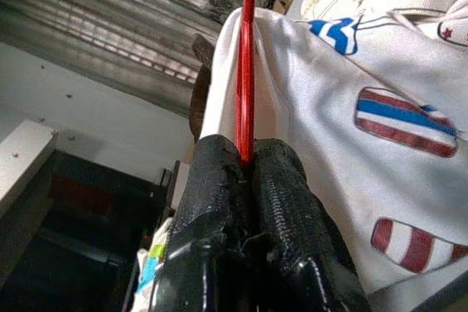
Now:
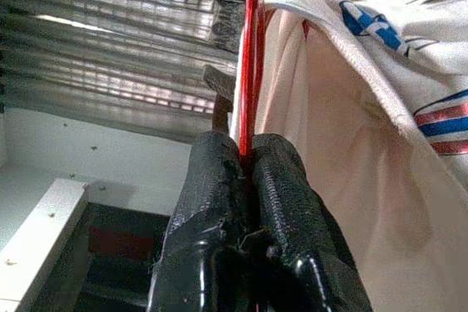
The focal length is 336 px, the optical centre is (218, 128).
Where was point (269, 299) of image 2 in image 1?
on the gripper
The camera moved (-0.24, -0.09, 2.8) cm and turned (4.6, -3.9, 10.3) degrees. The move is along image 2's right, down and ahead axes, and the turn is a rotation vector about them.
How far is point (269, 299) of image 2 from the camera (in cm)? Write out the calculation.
Match in image 1: it moves with the camera, so can't triangulate
Depth by eye ≈ 6.1 cm
